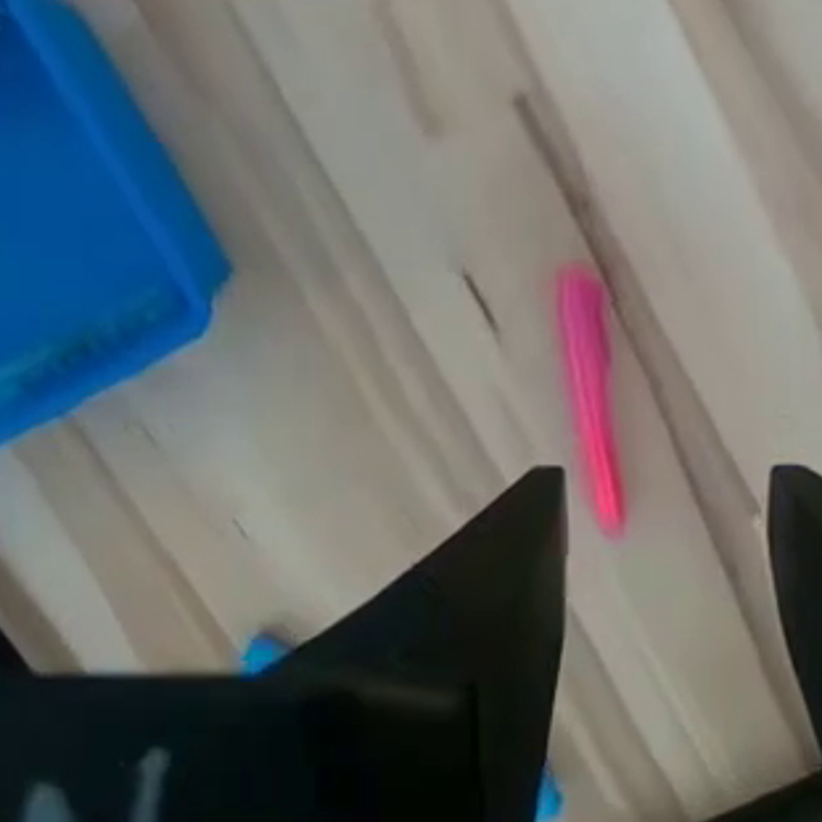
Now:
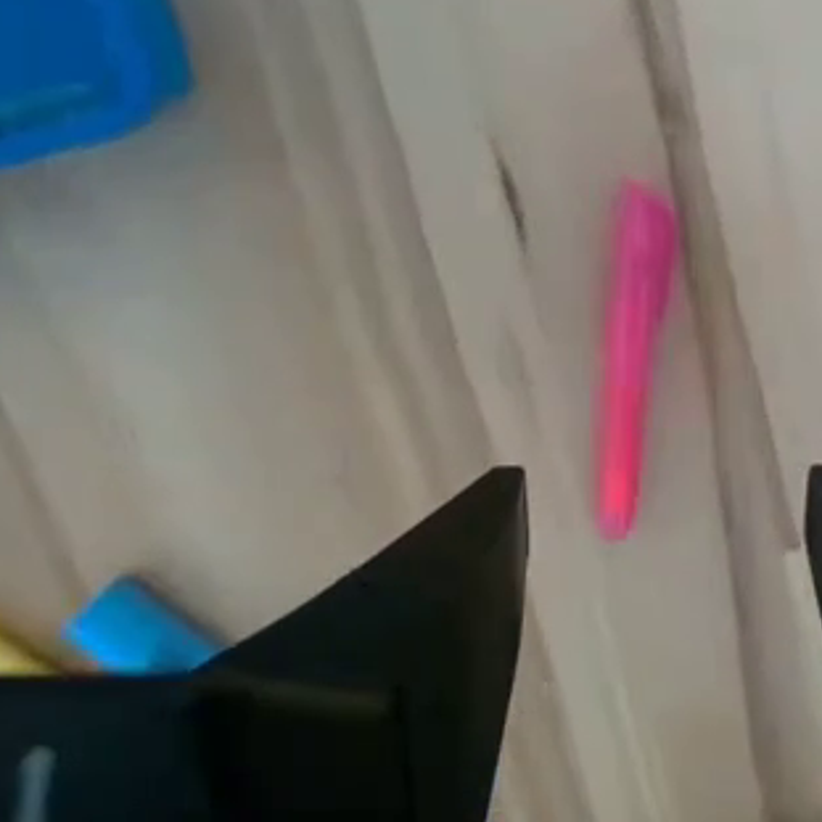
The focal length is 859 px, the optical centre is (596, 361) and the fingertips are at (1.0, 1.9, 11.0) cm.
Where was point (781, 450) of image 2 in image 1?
[727, 442]
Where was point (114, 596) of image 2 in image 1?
[255, 648]
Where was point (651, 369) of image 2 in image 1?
[610, 403]
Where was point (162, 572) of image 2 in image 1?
[284, 625]
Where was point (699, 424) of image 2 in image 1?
[659, 432]
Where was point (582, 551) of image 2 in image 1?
[595, 547]
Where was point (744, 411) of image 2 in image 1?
[691, 416]
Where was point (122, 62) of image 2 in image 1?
[174, 266]
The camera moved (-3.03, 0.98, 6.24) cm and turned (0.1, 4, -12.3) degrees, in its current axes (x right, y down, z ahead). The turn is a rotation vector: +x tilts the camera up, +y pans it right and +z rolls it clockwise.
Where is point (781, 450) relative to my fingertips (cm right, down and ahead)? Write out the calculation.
Same point in image 1: (727, 442)
Lens distortion: small
With the camera's turn undone = (727, 442) rotated by (-0.1, -4, 12.3) degrees = (646, 462)
Shift in x = 646 − 781 = -135 px
Pixels from centre = 646 − 596 = 50 px
Depth = (focal length × move right − pixels from centre × move ahead) ÷ shift = (859 × (-3.03) − 50 × 6.24) ÷ (-135) = (-2602.77 − 312) ÷ (-135) = -2914.77 ÷ (-135) = 21.6 cm
Right of the camera = (x − centre x) × depth ÷ focal length = (781 − 596) × 21.6 ÷ 859 = 4.7 cm
Down from the camera = (y − centre y) × depth ÷ focal length = (450 − 361) × 21.6 ÷ 859 = 2.2 cm
From the fingertips = (right, down, depth) − fingertips = (4.7, 2.2, 21.6) − (1.0, 1.9, 11.0) = (3.7, 0.3, 10.6) cm
Is that point where the fingertips would close? no
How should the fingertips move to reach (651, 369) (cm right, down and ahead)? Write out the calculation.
Same point in image 1: (610, 403)
Lens distortion: small
With the camera's turn undone = (610, 403) rotated by (-0.1, -4, 12.3) degrees = (541, 400)
Shift in x = 541 − 651 = -110 px
Pixels from centre = 541 − 596 = -55 px
Depth = (focal length × move right − pixels from centre × move ahead) ÷ shift = (859 × (-3.03) − (-55) × 6.24) ÷ (-110) = (-2602.77 − (-343.2)) ÷ (-110) = -2259.57 ÷ (-110) = 20.5 cm
Right of the camera = (x − centre x) × depth ÷ focal length = (651 − 596) × 20.5 ÷ 859 = 1.3 cm
Down from the camera = (y − centre y) × depth ÷ focal length = (369 − 361) × 20.5 ÷ 859 = 0.2 cm
From the fingertips = (right, down, depth) − fingertips = (1.3, 0.2, 20.5) − (1.0, 1.9, 11.0) = (0.3, -1.7, 9.5) cm
Is that point where the fingertips would close? no
